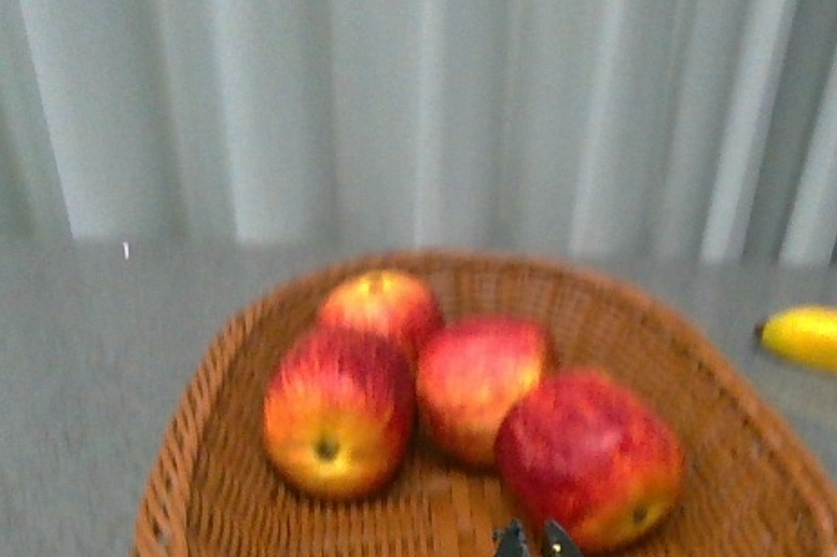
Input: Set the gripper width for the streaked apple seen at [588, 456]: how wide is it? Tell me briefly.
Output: Maybe 64 millimetres.
